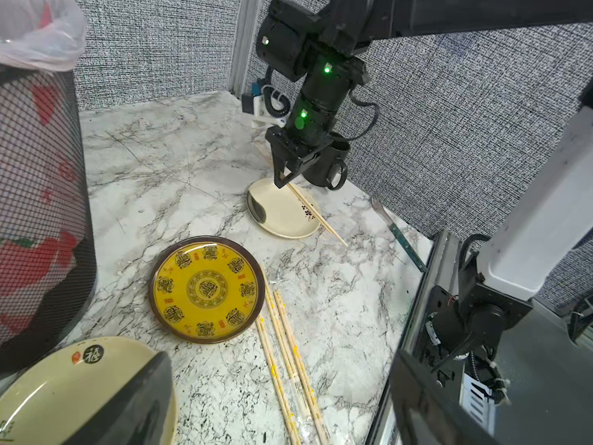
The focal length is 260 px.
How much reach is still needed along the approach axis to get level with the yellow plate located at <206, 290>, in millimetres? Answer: 205 mm
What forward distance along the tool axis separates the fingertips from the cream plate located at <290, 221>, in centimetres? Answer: 36.6 cm
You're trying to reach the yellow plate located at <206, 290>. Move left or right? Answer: Left
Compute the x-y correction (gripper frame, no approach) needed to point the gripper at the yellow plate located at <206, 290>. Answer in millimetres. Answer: Left by 92 mm and down by 154 mm
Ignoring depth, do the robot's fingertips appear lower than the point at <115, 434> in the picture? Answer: No
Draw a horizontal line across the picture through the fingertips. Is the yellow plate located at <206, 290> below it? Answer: No
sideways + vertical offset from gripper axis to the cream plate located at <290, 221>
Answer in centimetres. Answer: Right by 2.6 cm and down by 14.5 cm
